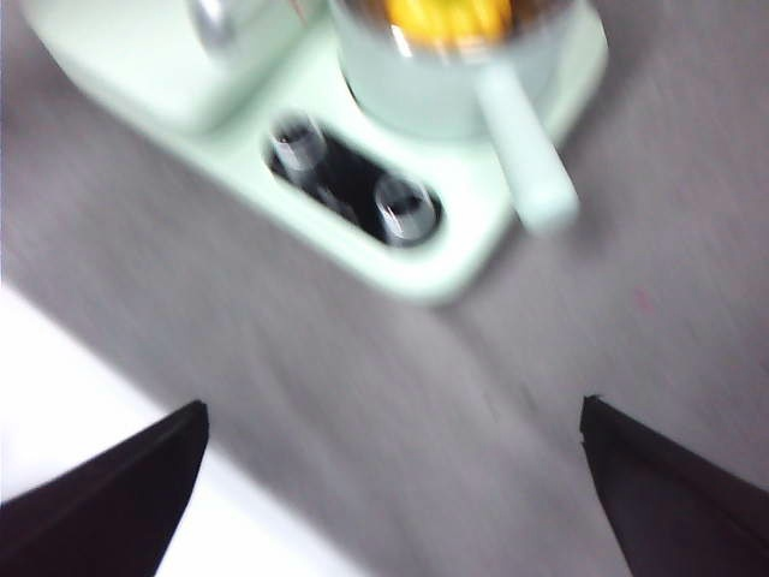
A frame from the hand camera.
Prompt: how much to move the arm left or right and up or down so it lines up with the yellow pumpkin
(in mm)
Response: Right by 32 millimetres; up by 103 millimetres

